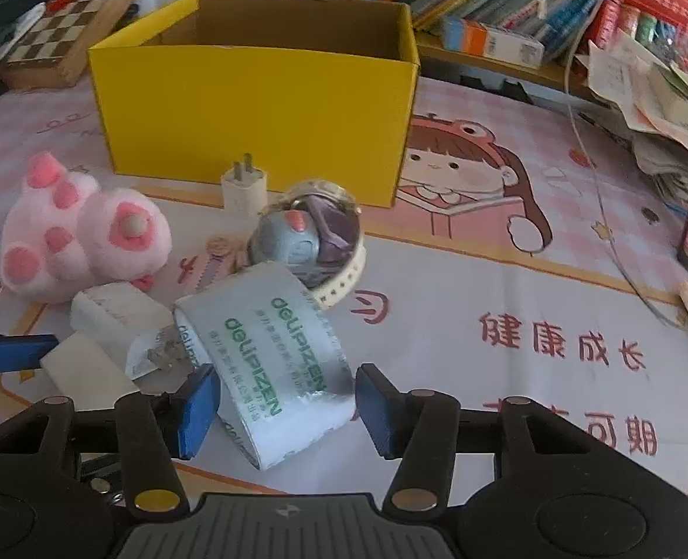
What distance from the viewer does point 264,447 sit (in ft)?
0.43

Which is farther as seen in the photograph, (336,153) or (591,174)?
(591,174)

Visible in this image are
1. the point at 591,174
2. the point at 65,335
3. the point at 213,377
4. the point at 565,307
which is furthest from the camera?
the point at 591,174

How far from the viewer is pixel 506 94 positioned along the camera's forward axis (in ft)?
1.91

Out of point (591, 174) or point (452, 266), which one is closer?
point (452, 266)

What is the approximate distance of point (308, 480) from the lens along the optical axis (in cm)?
19.1

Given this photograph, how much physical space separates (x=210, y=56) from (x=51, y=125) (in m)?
0.28

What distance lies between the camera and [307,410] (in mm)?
136

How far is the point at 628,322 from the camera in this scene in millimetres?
281

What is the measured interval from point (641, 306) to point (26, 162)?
0.58 m

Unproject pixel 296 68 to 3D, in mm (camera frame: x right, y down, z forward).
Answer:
(-27, -134, 253)

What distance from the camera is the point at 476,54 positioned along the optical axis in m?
0.53

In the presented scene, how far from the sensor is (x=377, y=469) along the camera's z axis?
7.83 inches

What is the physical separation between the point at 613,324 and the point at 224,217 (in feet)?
0.99

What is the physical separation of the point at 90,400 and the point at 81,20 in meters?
0.56

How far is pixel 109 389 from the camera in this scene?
16.7 cm

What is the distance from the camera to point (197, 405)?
0.11m

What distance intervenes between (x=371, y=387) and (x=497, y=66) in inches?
22.13

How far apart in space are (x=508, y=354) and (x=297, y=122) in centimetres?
20.4

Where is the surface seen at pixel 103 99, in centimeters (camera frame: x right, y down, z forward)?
(-18.1, -13.9, 27.8)

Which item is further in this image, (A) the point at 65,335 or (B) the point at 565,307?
(B) the point at 565,307

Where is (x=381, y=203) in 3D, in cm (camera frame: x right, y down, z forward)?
(2.9, -5.7, 33.0)

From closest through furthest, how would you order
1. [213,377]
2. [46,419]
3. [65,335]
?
[46,419] → [213,377] → [65,335]
